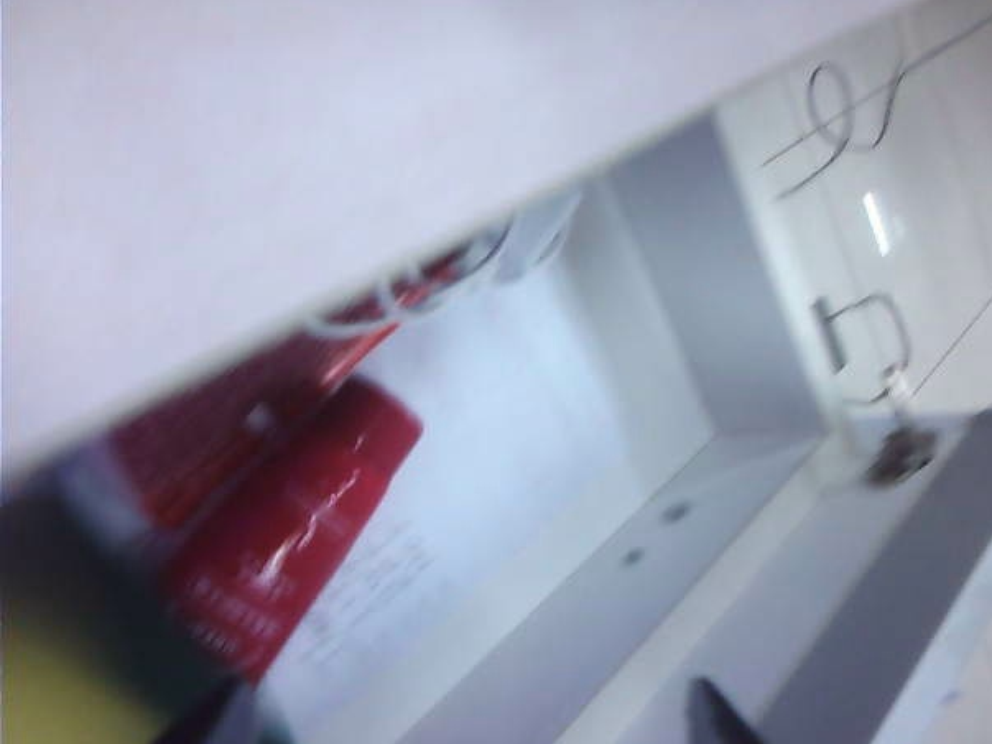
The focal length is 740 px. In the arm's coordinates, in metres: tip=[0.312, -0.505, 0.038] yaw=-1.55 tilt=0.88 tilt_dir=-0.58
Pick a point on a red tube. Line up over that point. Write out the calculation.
Red tube: at (287, 529)
Where the gripper would land: (210, 594)
Offset right in the picture ≈ 0.017 m
Offset up in the picture ≈ 0.020 m
Picture right, in the arm's axes = (cos(yaw), sin(yaw)) = (cos(-1.55), sin(-1.55)) = (0.021, -1.000)
Picture up, in the arm's axes = (-sin(yaw), cos(yaw)) = (1.000, 0.021)
Move = offset right · picture right + offset up · picture up = 0.017 · (0.021, -1.000) + 0.020 · (1.000, 0.021) = (0.020, -0.017) m
Target = tip + move = (0.312, -0.505) + (0.020, -0.017) = (0.332, -0.522) m
Length of the move = √(0.020² + (-0.017)²) = 0.026 m
Lined up before moving (within 0.02 m)? 0.026 ≥ 0.02, so no
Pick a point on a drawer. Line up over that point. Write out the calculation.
Drawer: at (691, 535)
Where the gripper would land: (210, 594)
Offset right in the picture ≈ 0.186 m
Offset up in the picture ≈ 0.021 m
Picture right, in the arm's axes = (cos(yaw), sin(yaw)) = (cos(-1.55), sin(-1.55)) = (0.021, -1.000)
Picture up, in the arm's axes = (-sin(yaw), cos(yaw)) = (1.000, 0.021)
Move = offset right · picture right + offset up · picture up = 0.186 · (0.021, -1.000) + 0.021 · (1.000, 0.021) = (0.025, -0.186) m
Target = tip + move = (0.312, -0.505) + (0.025, -0.186) = (0.337, -0.691) m
Length of the move = √(0.025² + (-0.186)²) = 0.188 m
Lined up before moving (within 0.02 m)? 0.188 ≥ 0.02, so no
